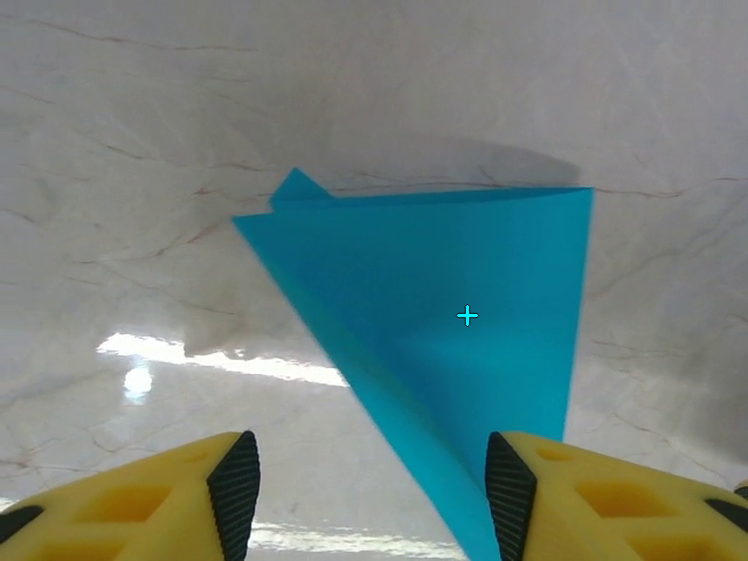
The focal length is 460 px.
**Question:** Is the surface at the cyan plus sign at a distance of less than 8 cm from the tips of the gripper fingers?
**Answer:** Yes.

